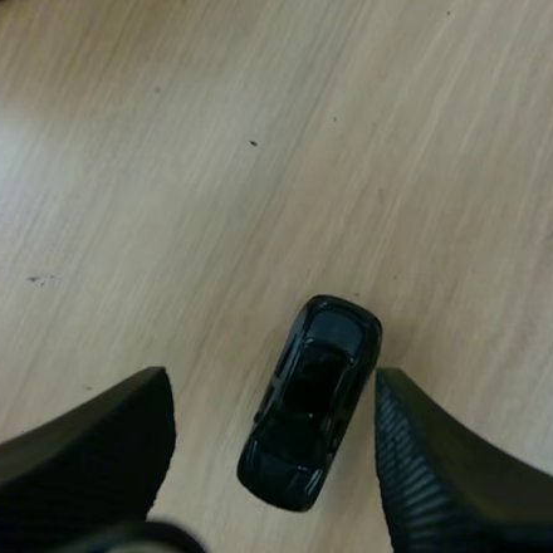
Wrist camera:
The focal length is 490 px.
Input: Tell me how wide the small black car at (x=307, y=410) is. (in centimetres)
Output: About 2.7 centimetres
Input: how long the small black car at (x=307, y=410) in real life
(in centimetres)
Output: About 6.6 centimetres
